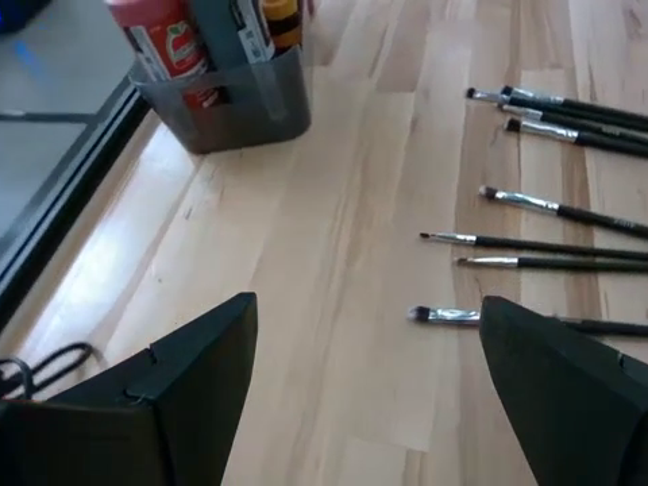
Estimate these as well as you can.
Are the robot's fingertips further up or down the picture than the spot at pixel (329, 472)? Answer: up
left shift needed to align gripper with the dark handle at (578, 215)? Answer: nope
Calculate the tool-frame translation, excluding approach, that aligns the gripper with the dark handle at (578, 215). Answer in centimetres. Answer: 15.3 right, 2.3 down
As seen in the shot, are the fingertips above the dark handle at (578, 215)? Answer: nope
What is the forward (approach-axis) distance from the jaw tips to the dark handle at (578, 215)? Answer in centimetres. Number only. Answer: 18.1
